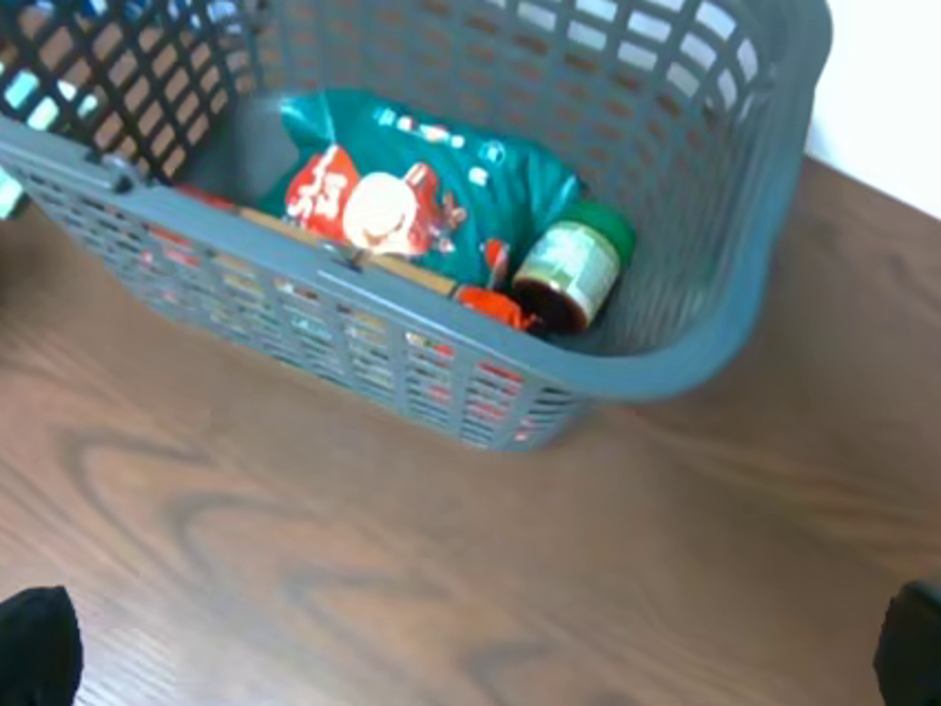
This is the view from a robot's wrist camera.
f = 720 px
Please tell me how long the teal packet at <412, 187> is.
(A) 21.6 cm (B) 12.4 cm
(A)
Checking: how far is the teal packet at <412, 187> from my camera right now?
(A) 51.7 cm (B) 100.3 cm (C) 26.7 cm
(A)
